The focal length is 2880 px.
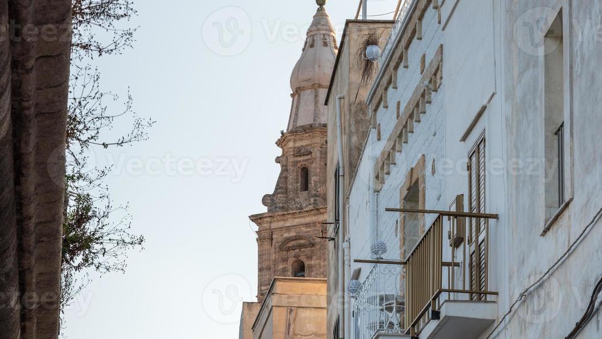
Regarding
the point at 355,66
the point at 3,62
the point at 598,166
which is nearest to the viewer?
the point at 3,62

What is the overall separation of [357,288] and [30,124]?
27471mm

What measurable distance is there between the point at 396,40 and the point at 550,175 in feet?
43.1

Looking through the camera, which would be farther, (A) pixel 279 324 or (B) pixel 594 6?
(A) pixel 279 324

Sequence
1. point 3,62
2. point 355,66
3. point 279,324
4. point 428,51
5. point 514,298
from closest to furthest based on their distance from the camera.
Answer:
point 3,62 < point 514,298 < point 428,51 < point 355,66 < point 279,324

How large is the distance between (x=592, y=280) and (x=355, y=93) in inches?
960

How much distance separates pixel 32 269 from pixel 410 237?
22.3 m

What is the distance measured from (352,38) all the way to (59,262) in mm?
31576

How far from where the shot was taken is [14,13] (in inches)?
344

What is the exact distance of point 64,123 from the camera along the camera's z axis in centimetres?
1052

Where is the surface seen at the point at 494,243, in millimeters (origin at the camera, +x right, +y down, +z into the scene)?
(1839, 702, 27315)

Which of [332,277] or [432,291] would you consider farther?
[332,277]

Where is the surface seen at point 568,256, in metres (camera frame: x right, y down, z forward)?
(2.09, 0.68, 22.48)

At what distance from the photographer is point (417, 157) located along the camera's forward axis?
34515mm

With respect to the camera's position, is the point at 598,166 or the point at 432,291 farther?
the point at 432,291

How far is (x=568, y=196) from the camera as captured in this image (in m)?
22.8

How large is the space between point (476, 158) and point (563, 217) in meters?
5.84

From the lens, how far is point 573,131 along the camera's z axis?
22705 mm

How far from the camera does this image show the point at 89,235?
23.1 metres

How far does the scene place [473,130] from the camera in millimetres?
29181

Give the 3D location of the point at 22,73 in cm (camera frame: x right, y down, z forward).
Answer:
(-90, -31, 934)

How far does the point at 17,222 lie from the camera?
1185cm

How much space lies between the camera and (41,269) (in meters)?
13.8
